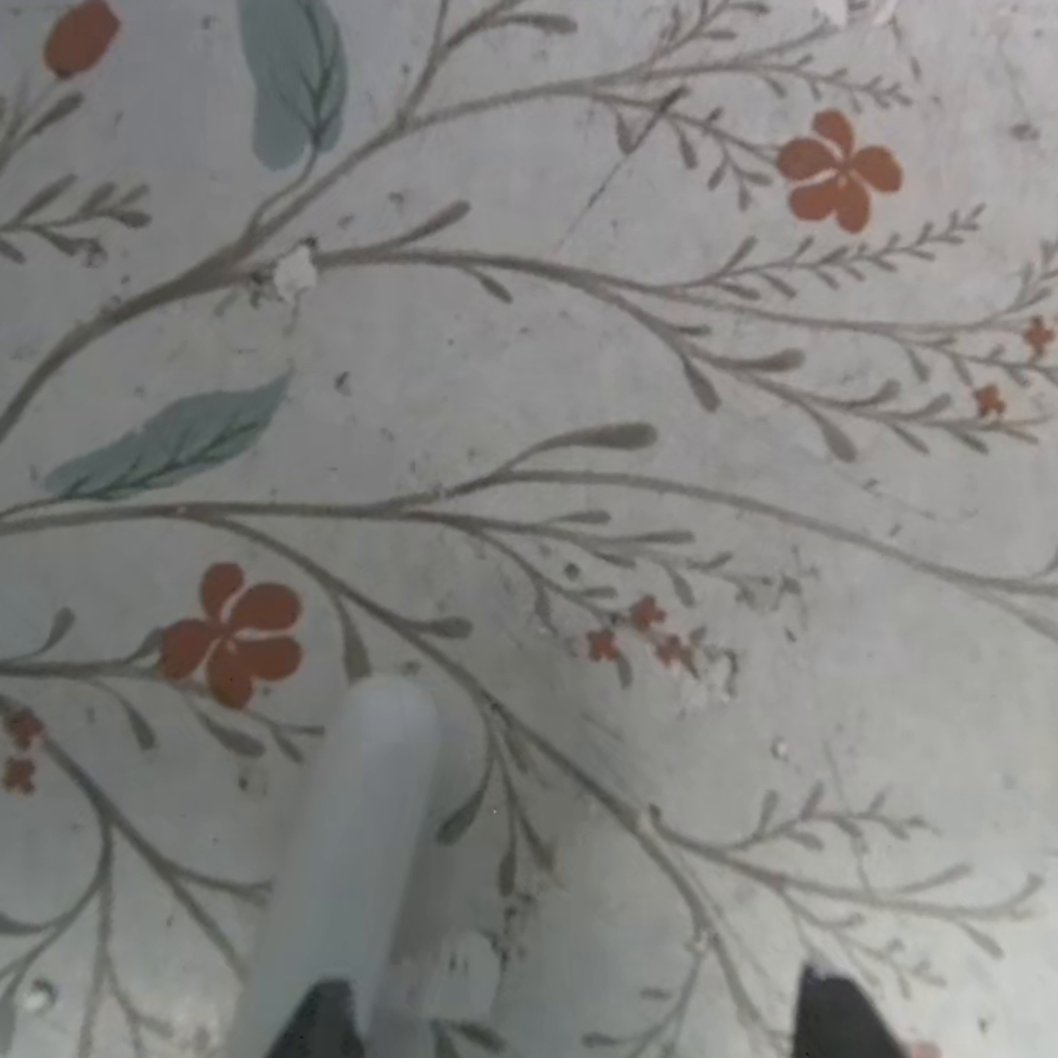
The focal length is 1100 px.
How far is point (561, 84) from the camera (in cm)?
13.2
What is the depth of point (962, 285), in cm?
13.6
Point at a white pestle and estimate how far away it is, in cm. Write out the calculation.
Position in the image: (381, 766)
Endpoints: (273, 884), (396, 930)
Size in pixels = √((396 - 273)² + (930 - 884)²) = 131 px
Real size ≈ 1.5 cm
Distance = focal length · real size / size in pixels = 1100 · 1.5 / 131 = 12.6 cm
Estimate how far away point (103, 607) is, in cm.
12.5
